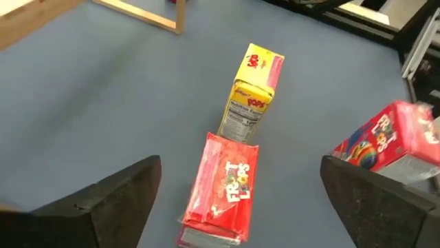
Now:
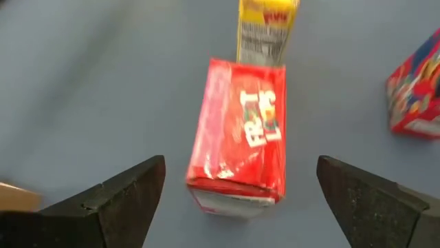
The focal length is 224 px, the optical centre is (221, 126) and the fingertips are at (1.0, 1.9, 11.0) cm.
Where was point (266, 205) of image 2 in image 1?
[233, 244]
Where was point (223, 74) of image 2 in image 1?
[215, 146]
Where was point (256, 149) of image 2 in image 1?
[232, 204]
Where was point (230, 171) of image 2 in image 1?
[213, 217]
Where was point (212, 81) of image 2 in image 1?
[207, 150]
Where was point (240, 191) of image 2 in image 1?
[218, 233]
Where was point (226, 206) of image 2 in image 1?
[203, 242]
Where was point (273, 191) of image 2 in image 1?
[240, 235]
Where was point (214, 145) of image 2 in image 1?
[204, 198]
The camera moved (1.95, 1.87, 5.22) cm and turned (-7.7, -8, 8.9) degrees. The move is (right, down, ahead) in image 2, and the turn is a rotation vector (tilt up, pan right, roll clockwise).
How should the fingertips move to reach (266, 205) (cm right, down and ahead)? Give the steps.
Same point in image 1: (233, 244)
Lens distortion: small, but the point shifts too little to triangulate reliably
Depth by eye ≈ 10.6 cm
Right of the camera = (x - centre x) · depth / focal length = (266 - 221) · 10.6 / 224 = 2.1 cm
Down from the camera = (y - centre y) · depth / focal length = (205 - 126) · 10.6 / 224 = 3.7 cm
From the fingertips = (right, down, depth) - fingertips = (2.1, 3.7, 10.6) - (1.0, 1.9, 11.0) = (1.1, 1.8, -0.4) cm
Would closing now pinch that exact spot? maybe
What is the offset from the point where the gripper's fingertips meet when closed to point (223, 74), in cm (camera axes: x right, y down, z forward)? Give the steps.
Same point in image 1: (215, 146)
Lens distortion: small
With the camera's turn undone = (215, 146) rotated by (7.7, 8, -8.9) degrees = (247, 114)
Disparity in y = 114 - 74 = 40 px
Pixels from centre = 114 - 126 = -12 px
Depth = (focal length · move down - pixels from centre · move ahead) / disparity = (224 · 1.87 - (-12) · 5.22) / 40 = (418.88 - (-62.64)) / 40 = 481.52 / 40 = 12.0 cm
Right of the camera = (x - centre x) · depth / focal length = (223 - 221) · 12.0 / 224 = 0.1 cm
Down from the camera = (y - centre y) · depth / focal length = (74 - 126) · 12.0 / 224 = -2.8 cm
From the fingertips = (right, down, depth) - fingertips = (0.1, -2.8, 12.0) - (1.0, 1.9, 11.0) = (-0.9, -4.7, 1.0) cm
Would closing now pinch that exact spot? no
